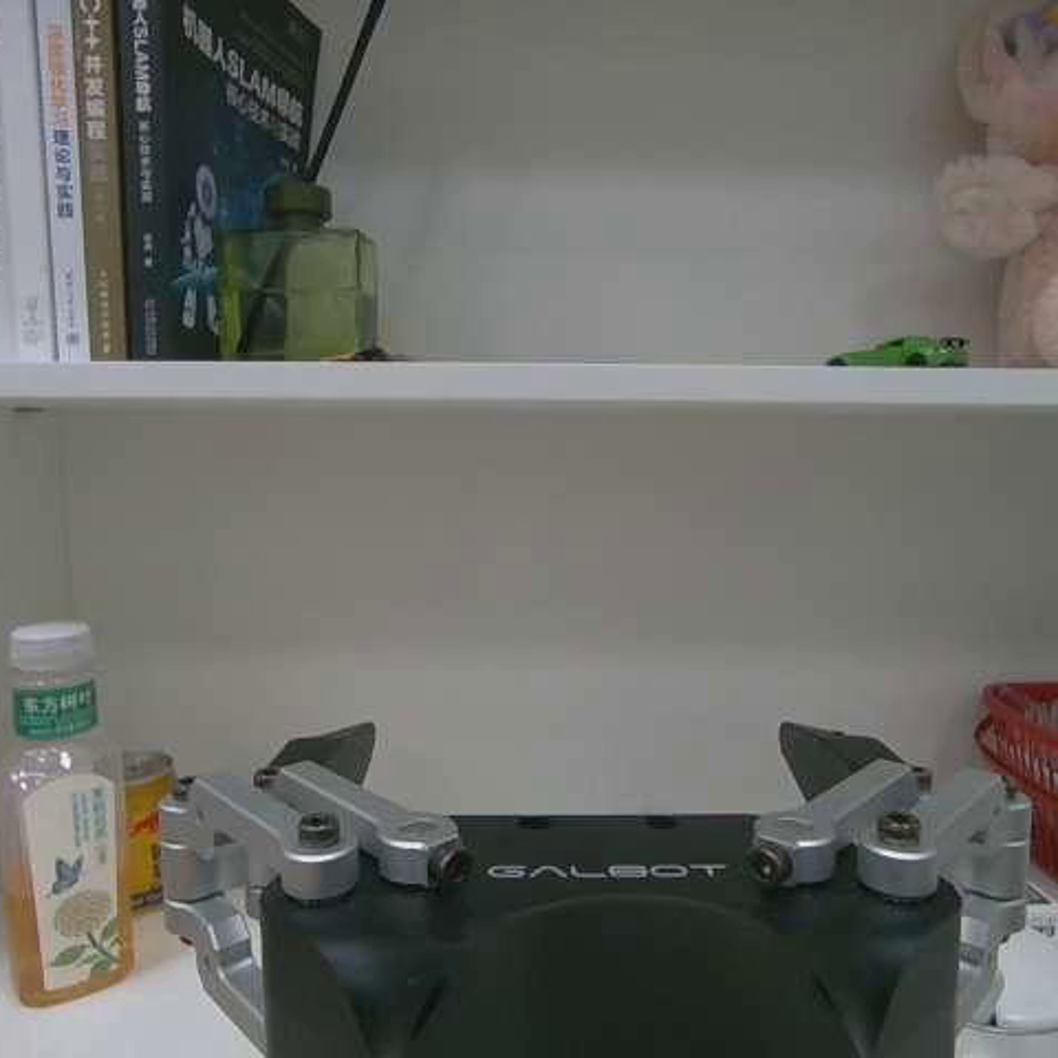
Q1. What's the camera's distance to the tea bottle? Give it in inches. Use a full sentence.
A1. The z-distance from the camera to the tea bottle is 18.2 inches.

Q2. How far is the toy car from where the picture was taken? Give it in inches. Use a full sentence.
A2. Along the camera's viewing axis, the toy car is 19.9 inches out.

